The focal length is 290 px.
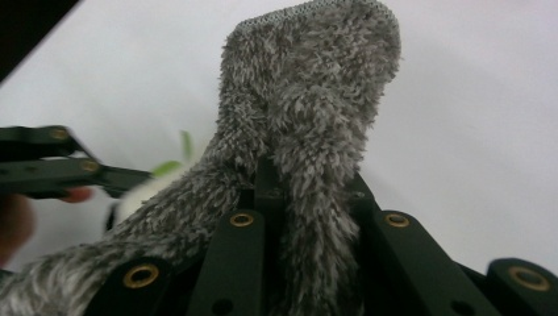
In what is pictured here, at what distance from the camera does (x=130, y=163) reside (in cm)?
24.5

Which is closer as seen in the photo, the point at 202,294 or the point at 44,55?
the point at 202,294

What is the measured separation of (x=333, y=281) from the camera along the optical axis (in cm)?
6.6

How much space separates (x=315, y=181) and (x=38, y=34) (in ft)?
1.237

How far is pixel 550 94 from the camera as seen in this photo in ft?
0.588

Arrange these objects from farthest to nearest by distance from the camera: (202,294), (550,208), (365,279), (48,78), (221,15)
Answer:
(48,78) > (221,15) > (550,208) > (365,279) > (202,294)

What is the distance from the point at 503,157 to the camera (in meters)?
0.178

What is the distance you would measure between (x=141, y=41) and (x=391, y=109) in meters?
0.233

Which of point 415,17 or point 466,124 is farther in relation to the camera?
point 415,17

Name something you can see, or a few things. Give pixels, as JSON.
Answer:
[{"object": "fuzzy grey cloth", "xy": [309, 86]}]

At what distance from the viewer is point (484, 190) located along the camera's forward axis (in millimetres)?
177

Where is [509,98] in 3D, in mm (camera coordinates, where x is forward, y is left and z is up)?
(184, -150, 39)

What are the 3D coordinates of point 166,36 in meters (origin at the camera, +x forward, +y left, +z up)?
(0.263, 0.104, 0.112)

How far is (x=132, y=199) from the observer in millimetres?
146

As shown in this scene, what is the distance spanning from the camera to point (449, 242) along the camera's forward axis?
0.580 feet

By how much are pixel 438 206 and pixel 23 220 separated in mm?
253

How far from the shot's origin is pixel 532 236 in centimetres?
16.7

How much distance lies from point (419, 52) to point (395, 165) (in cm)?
8.5
